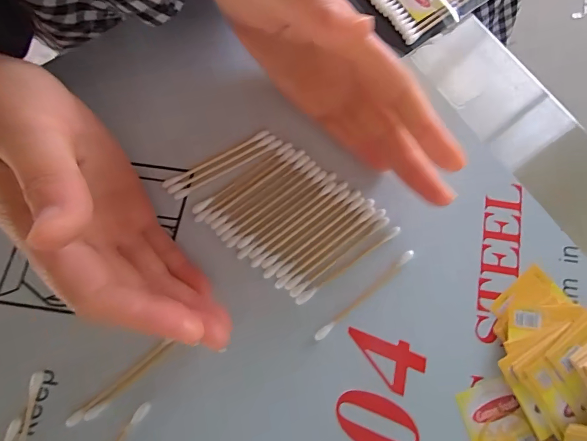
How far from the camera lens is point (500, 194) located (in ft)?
0.655

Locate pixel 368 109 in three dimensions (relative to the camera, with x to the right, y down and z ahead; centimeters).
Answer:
(3.8, -5.6, 17.2)

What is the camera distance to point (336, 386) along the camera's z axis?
0.185 metres

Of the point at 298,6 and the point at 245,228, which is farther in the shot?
the point at 245,228

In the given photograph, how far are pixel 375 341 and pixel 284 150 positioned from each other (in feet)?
0.407

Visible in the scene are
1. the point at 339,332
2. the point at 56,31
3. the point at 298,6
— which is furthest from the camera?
the point at 56,31

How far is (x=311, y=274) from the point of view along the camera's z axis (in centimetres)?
19.9

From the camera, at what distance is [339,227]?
0.668ft

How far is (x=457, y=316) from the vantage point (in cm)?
18.7

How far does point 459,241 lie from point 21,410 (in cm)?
25.1

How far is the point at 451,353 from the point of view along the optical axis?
182 mm

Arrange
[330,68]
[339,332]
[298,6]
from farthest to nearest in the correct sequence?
[339,332], [330,68], [298,6]

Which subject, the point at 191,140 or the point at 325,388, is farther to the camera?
the point at 191,140

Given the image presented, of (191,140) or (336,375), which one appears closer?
(336,375)

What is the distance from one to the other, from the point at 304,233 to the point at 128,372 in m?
0.119

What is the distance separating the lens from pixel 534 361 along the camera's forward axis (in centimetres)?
17.0

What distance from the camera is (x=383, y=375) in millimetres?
184

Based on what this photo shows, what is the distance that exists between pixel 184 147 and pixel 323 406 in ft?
0.669

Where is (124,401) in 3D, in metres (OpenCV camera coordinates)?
(-0.086, 0.093, 0.193)

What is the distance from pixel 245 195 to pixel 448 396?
0.523 feet

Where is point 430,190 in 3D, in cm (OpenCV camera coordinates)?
(7.0, -1.6, 17.1)

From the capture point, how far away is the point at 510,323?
0.583ft

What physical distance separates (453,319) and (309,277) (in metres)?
0.084
